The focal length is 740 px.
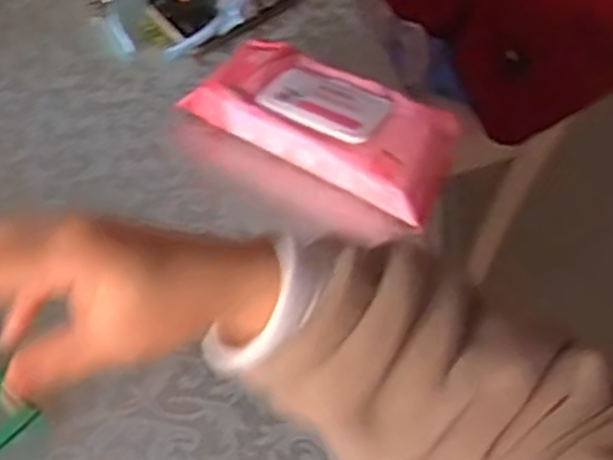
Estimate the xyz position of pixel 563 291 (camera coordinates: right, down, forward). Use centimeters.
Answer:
(66.7, 17.3, 221.7)

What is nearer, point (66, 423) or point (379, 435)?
point (379, 435)

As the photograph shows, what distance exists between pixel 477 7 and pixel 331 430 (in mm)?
894

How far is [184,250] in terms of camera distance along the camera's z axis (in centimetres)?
31.4

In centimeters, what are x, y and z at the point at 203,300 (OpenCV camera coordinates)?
(-4.5, 3.0, 31.7)

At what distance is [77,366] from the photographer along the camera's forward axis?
0.956ft

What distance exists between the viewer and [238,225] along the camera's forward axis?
0.567 m

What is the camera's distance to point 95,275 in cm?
29.1

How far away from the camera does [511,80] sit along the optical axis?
1.123 meters

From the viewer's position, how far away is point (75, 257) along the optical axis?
0.289 m

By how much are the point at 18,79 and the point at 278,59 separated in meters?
0.226

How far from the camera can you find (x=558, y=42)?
1.050 m

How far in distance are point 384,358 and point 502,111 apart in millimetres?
892

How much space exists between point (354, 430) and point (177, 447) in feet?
0.474

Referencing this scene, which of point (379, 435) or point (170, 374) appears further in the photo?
point (170, 374)

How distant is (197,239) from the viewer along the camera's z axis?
32.0 centimetres

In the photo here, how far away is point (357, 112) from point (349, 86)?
33mm

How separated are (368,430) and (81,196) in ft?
1.022

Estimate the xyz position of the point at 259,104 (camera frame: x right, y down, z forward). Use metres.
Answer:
(-0.040, -0.099, 0.597)

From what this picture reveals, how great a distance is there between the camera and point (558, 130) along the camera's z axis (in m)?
1.144
